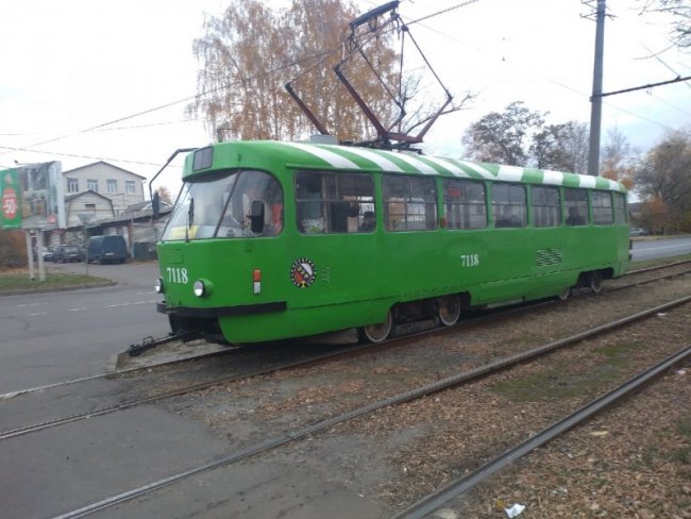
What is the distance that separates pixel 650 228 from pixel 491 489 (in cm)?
6814

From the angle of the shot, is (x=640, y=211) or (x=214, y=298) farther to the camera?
(x=640, y=211)

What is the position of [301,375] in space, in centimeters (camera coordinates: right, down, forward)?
(-54, 141, 681)

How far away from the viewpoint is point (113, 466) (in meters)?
4.34

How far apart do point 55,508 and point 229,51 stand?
28080 mm

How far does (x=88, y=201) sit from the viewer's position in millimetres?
58031

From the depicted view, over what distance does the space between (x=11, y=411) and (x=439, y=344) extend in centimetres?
551

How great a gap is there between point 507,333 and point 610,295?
5.60m

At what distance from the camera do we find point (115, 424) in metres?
5.26

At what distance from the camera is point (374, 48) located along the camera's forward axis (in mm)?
27172

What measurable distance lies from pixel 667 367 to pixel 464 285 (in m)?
3.38

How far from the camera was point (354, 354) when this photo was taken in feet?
25.3

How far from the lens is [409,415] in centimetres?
529

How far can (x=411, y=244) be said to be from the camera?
8312mm

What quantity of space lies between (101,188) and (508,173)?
66792 mm

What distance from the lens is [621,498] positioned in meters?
3.63

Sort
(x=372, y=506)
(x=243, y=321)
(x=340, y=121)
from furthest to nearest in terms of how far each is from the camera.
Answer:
(x=340, y=121) → (x=243, y=321) → (x=372, y=506)

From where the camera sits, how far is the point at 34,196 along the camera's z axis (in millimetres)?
21812

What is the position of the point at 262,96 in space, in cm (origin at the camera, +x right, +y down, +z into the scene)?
(-410, -803, 2761)

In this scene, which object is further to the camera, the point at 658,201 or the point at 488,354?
the point at 658,201

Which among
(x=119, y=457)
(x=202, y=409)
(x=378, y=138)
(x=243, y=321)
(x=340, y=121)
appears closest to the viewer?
(x=119, y=457)

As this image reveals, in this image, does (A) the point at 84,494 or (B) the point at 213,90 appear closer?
(A) the point at 84,494

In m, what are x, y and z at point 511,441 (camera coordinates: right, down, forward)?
(1.38, 1.51, 4.64)
